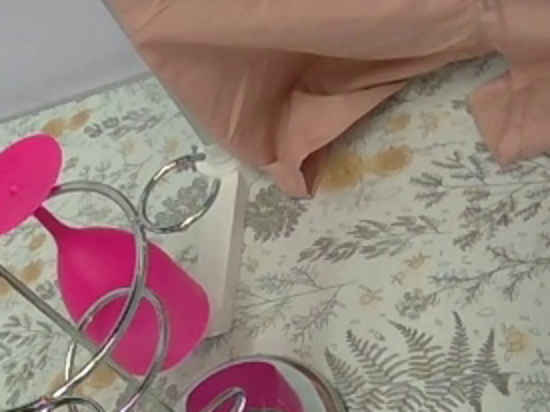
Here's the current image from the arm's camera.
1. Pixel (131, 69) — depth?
Close to 0.96 m.
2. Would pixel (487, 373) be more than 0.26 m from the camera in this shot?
yep
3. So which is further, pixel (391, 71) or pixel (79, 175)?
The more distant is pixel (79, 175).
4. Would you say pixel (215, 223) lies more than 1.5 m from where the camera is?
nope
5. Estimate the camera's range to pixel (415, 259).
Pixel (415, 259) sits about 0.65 m away.
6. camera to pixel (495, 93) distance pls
It's about 0.70 m away.
